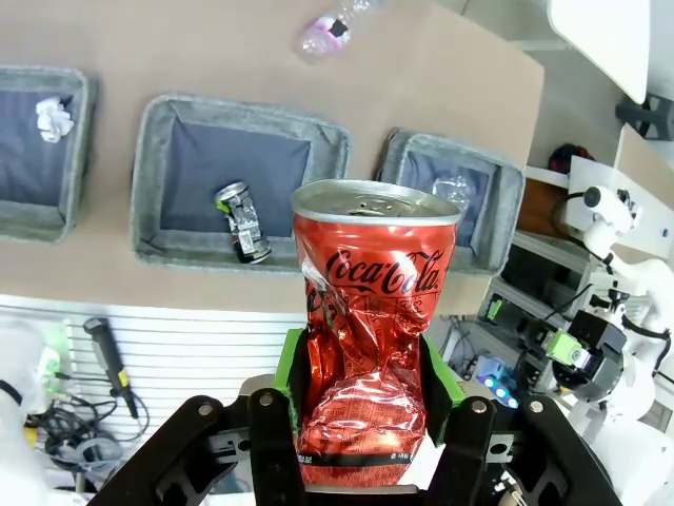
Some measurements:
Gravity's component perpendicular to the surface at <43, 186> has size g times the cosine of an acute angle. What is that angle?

1 deg

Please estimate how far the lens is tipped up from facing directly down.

30 deg

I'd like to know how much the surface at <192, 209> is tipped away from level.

1 deg

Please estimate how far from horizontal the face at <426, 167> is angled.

1 deg

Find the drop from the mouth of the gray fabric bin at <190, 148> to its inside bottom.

76 millimeters

